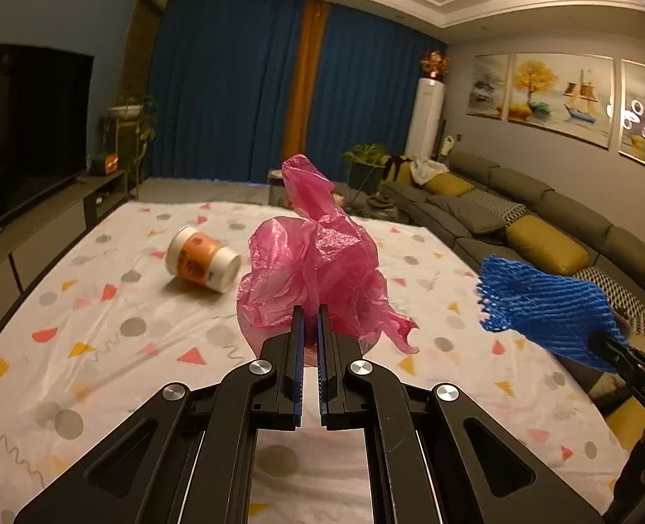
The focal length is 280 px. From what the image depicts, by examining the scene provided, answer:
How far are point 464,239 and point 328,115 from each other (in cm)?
227.3

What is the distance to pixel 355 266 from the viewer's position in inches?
4.88

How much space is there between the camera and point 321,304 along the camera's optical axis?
0.403 feet

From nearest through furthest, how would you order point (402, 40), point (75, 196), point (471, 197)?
point (75, 196)
point (471, 197)
point (402, 40)

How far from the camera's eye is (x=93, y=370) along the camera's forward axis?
185 millimetres

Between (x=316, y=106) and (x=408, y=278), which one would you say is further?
(x=316, y=106)

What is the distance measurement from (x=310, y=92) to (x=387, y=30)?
139.6 centimetres

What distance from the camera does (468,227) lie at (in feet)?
5.82

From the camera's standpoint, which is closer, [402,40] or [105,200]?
[105,200]

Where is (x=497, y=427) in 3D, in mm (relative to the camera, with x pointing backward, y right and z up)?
(-50, 44, -42)

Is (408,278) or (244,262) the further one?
(408,278)

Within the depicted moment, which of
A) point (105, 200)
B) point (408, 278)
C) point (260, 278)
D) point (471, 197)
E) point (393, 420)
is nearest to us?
point (393, 420)

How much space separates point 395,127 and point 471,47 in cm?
159.6

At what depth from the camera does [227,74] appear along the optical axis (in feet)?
8.19

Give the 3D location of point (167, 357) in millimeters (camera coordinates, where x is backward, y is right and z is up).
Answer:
(-235, -152, -97)

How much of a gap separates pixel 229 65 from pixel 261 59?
1.228 ft

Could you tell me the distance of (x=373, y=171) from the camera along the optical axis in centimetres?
138.8

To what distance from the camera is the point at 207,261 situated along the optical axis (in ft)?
1.03

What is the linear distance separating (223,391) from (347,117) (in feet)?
11.45

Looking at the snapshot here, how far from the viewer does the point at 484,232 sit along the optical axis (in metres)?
1.71

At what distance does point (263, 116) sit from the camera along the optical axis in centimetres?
284.3

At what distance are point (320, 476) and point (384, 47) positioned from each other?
3867mm

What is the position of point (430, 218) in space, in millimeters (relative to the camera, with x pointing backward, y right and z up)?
(-1936, 806, 311)
